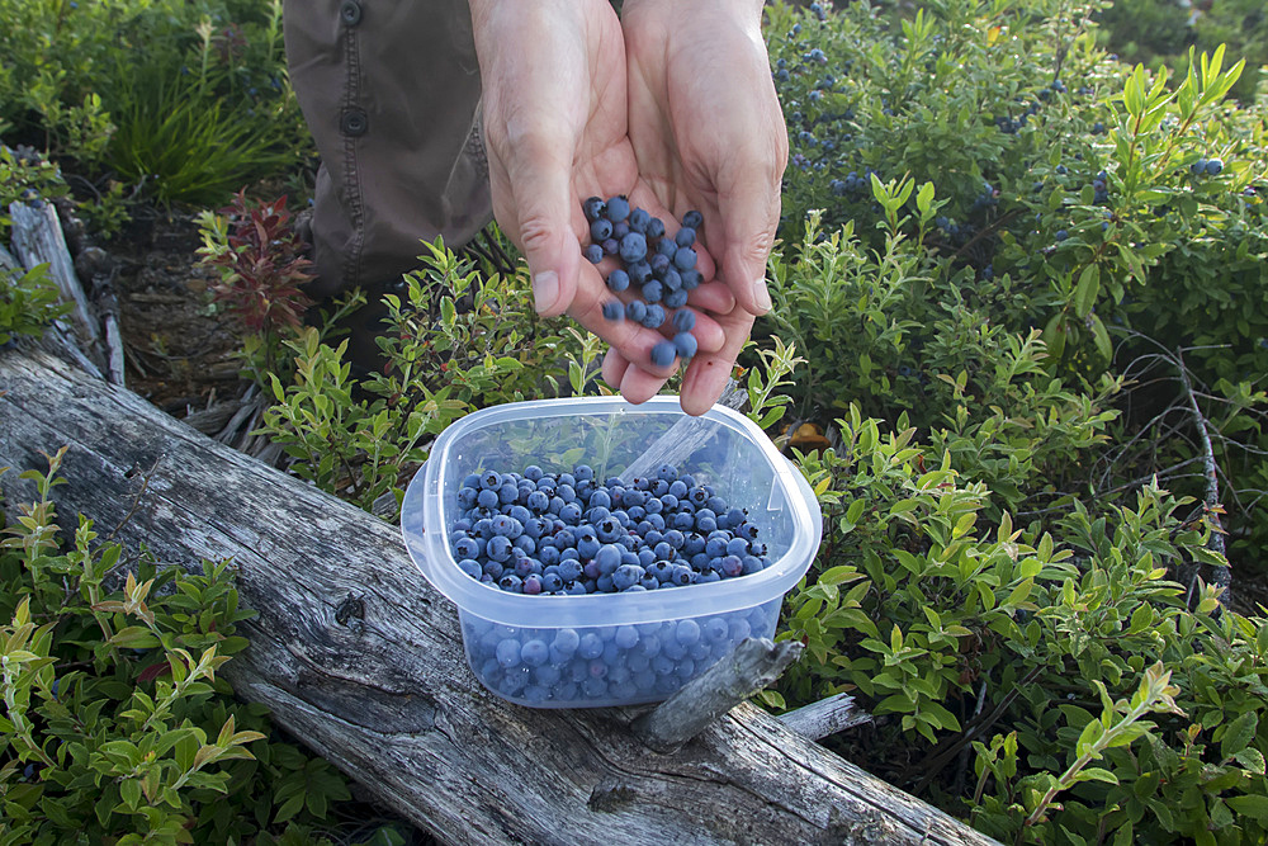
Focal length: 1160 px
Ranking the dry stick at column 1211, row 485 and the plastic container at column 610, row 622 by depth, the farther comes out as the dry stick.
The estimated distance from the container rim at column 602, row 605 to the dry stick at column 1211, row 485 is 16.9 inches.
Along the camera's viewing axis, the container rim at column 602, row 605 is 18.5 inches out.
